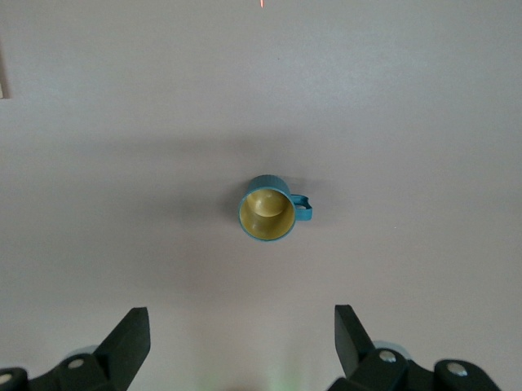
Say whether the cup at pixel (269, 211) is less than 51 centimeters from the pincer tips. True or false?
True.
